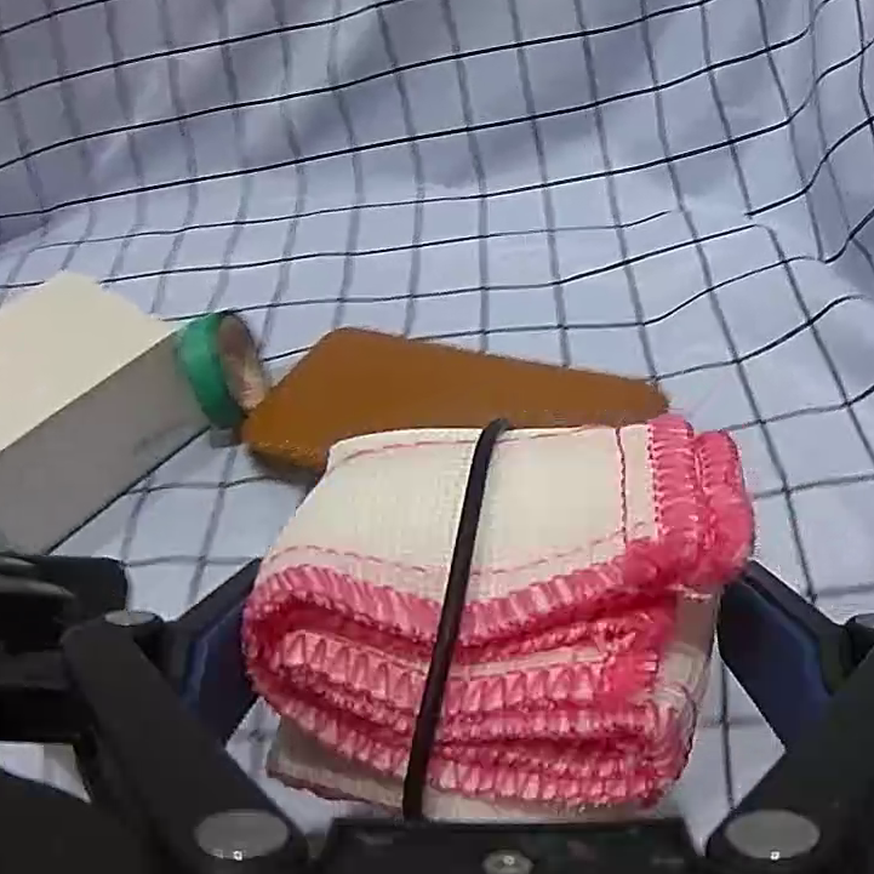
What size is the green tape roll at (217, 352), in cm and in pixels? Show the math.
Physical size ≈ 4.3 cm
Edges: (201, 316), (245, 416)
Size in the image = √((245 − 201)² + (416 − 316)²) = 109 px
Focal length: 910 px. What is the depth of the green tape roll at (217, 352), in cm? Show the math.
Distance from the camera = focal length × physical size / size in the image = 910 × 4.3 / 109 = 35.9 cm
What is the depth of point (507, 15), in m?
0.45
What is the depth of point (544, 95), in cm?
46.7
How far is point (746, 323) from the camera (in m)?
0.37
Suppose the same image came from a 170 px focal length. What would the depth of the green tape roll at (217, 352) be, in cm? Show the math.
Distance from the camera = focal length × physical size / size in the image = 170 × 4.3 / 109 = 6.7 cm
